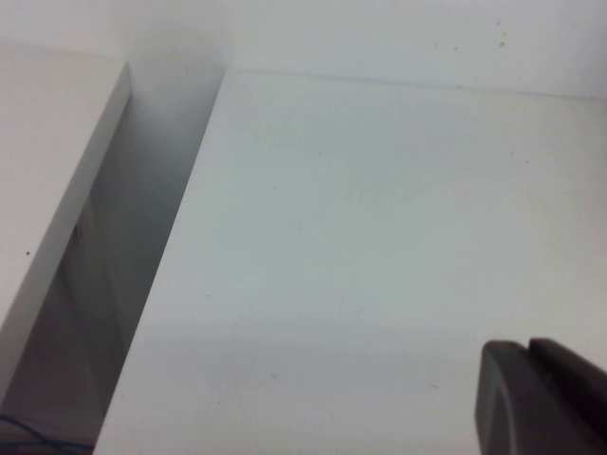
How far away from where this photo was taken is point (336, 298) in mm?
333

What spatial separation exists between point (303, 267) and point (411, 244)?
0.253ft

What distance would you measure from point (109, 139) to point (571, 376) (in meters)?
0.45

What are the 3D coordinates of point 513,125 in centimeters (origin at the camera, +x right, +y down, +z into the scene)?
(18.8, -9.7, 50.8)

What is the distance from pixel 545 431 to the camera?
0.254ft

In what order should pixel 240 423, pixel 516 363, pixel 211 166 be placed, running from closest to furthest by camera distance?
pixel 516 363
pixel 240 423
pixel 211 166

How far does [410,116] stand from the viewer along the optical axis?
0.51 m

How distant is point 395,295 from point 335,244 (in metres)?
0.05

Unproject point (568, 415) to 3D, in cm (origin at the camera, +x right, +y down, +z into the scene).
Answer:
(3.8, 2.6, 8.2)

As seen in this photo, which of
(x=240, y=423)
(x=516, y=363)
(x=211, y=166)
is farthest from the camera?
(x=211, y=166)

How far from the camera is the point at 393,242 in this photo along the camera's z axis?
0.38 meters

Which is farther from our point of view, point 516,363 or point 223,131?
point 223,131

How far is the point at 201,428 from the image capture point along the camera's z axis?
0.865 ft

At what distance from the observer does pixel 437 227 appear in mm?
391

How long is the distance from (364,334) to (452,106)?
0.29m

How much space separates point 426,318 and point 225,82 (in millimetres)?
304

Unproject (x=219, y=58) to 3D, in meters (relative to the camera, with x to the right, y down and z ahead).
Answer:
(-0.075, -0.165, 0.535)

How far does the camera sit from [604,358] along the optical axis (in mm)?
317

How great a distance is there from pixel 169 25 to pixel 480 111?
0.29 meters

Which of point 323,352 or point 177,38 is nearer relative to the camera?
point 323,352

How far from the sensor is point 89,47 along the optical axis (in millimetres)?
534

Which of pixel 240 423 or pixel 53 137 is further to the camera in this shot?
pixel 53 137

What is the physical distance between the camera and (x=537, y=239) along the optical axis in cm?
39.1
